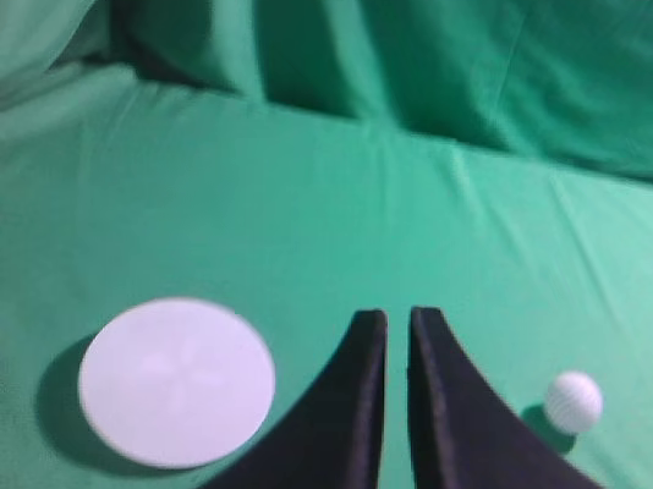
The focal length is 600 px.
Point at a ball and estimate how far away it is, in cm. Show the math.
Position in the image: (575, 399)
Endpoints: (573, 372), (573, 434)
Size in pixels = 434 − 372 = 62 px
Actual size ≈ 4.2 cm
Distance = focal length × actual size ÷ size in pixels = 600 × 4.2 ÷ 62 = 40.6 cm
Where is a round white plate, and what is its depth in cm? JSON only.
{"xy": [177, 374], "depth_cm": 38.5}
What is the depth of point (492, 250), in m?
0.604
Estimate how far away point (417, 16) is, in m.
0.697
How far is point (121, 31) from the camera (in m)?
0.676
